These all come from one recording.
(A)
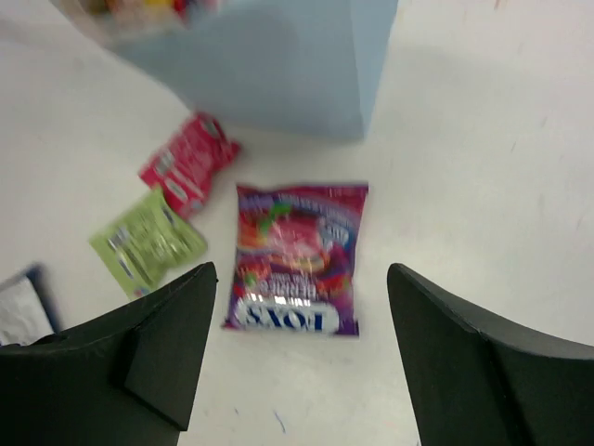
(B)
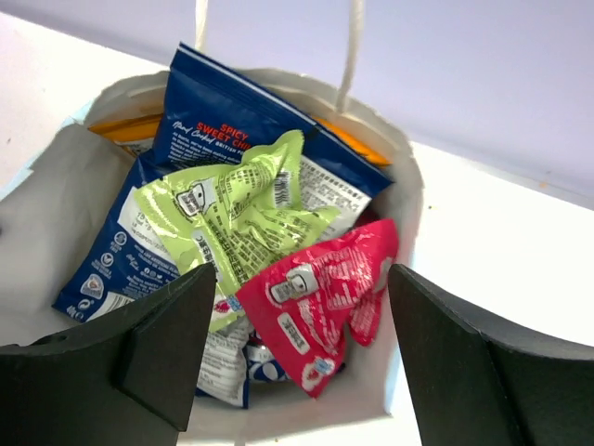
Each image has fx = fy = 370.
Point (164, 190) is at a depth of 7.8 inches.
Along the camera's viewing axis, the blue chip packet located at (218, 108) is 7.3 inches out.
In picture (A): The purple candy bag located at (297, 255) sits 13.7 inches from the camera.
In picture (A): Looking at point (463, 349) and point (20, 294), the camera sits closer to point (463, 349).
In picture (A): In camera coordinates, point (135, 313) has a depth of 3.6 inches.
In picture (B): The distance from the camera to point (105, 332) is 3.1 inches.
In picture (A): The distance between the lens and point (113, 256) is 15.4 inches.
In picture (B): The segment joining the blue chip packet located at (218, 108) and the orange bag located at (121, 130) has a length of 2.3 inches.
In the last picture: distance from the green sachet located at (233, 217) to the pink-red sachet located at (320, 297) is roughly 2.7 inches
